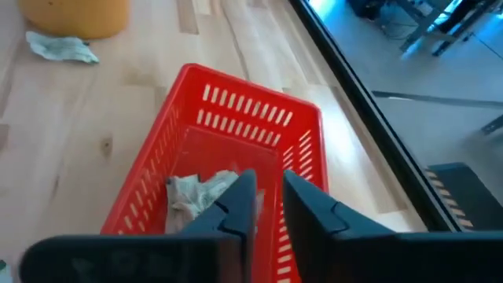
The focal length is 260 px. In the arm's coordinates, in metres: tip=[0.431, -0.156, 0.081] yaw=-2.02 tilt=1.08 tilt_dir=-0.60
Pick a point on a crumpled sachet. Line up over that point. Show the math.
Crumpled sachet: at (197, 195)
Going straight down, the gripper lands at: (229, 248)
Offset right in the picture ≈ -0.027 m
Offset up in the picture ≈ 0.027 m
Picture right, in the arm's axes = (cos(yaw), sin(yaw)) = (cos(-2.02), sin(-2.02)) = (-0.434, -0.901)
Picture up, in the arm's axes = (-sin(yaw), cos(yaw)) = (0.901, -0.434)
Move = offset right · picture right + offset up · picture up = -0.027 · (-0.434, -0.901) + 0.027 · (0.901, -0.434) = (0.036, 0.013) m
New position = tip + move = (0.431, -0.156) + (0.036, 0.013) = (0.467, -0.143) m
Length of the move = √(0.036² + 0.013²) = 0.038 m
Lined up to begin with (within 0.02 m)? 0.038 ≥ 0.02, so no
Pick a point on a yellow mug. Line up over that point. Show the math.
Yellow mug: at (75, 16)
Going straight down, the gripper lands at: (229, 248)
Offset right in the picture ≈ -0.166 m
Offset up in the picture ≈ 0.188 m
Picture right, in the arm's axes = (cos(yaw), sin(yaw)) = (cos(-2.02), sin(-2.02)) = (-0.434, -0.901)
Picture up, in the arm's axes = (-sin(yaw), cos(yaw)) = (0.901, -0.434)
Move = offset right · picture right + offset up · picture up = -0.166 · (-0.434, -0.901) + 0.188 · (0.901, -0.434) = (0.241, 0.068) m
New position = tip + move = (0.431, -0.156) + (0.241, 0.068) = (0.672, -0.088) m
Length of the move = √(0.241² + 0.068²) = 0.250 m
Lined up to begin with (within 0.02 m)? 0.250 ≥ 0.02, so no
